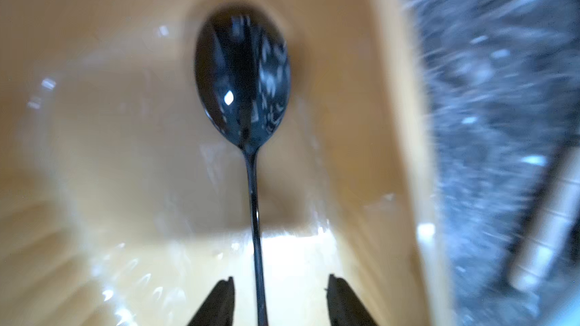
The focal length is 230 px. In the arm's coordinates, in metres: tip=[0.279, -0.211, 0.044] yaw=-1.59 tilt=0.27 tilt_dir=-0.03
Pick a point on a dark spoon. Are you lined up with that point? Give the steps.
Dark spoon: at (240, 55)
Where the gripper would land: (277, 247)
Error right in the image ≈ -0.015 m
Error up in the image ≈ 0.089 m
Image right, in the arm's axes = (cos(yaw), sin(yaw)) = (cos(-1.59), sin(-1.59)) = (-0.019, -1.000)
Image up, in the arm's axes = (-sin(yaw), cos(yaw)) = (1.000, -0.019)
Move = error right * image right + error up * image up = -0.015 * (-0.019, -1.000) + 0.089 * (1.000, -0.019) = (0.089, 0.013) m
Target = tip + move = (0.279, -0.211) + (0.089, 0.013) = (0.368, -0.198) m
Distance to move = sqrt(0.089^2 + 0.013^2) = 0.090 m
Lined up (within 0.02 m)? 0.090 >= 0.02, so no
